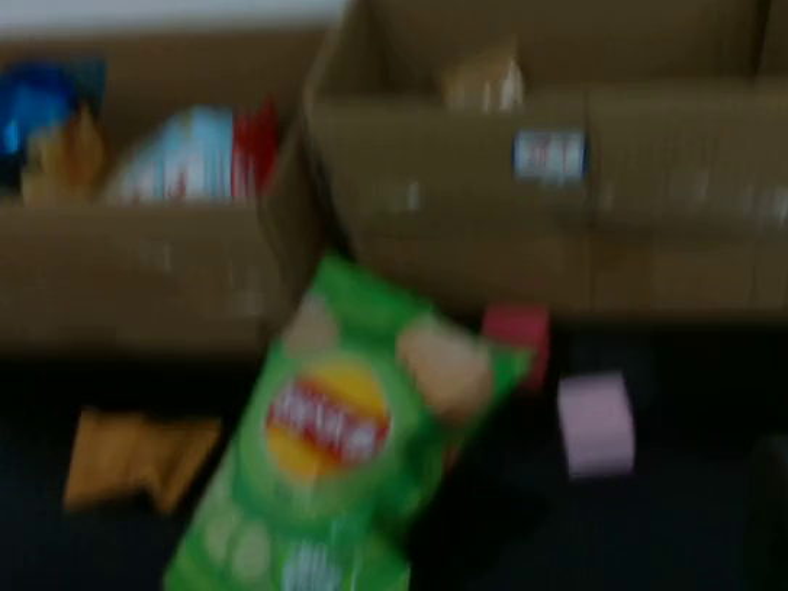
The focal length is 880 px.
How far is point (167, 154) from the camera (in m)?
0.604
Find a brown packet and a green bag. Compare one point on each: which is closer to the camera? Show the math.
Brown packet: pixel (126, 453), depth ≈ 53.0 cm
Green bag: pixel (372, 386), depth ≈ 44.0 cm
Comparison: 44.0 < 53.0
Closer: green bag
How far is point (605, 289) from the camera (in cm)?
56.1
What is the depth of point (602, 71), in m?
0.646
